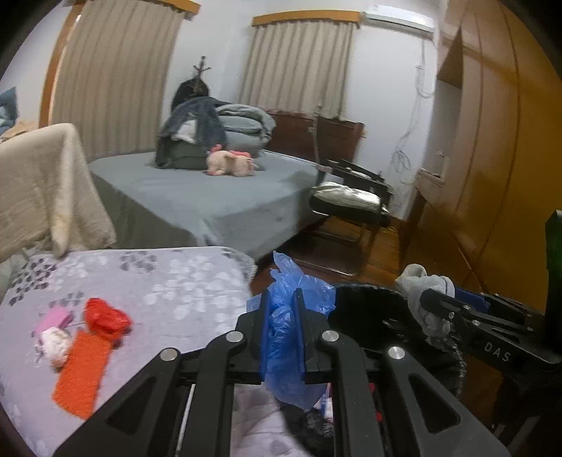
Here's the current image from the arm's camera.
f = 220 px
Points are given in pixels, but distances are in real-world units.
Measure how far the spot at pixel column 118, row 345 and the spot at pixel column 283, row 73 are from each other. 2.92 m
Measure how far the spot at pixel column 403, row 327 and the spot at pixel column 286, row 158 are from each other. 2.06 m
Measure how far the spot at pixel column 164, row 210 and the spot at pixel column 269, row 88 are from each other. 2.40 m
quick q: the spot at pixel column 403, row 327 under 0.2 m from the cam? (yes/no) no
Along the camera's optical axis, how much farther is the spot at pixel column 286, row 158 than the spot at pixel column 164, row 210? 1.43 m
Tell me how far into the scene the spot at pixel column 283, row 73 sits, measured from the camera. 2.10 m
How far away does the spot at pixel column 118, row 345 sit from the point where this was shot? 0.21 m
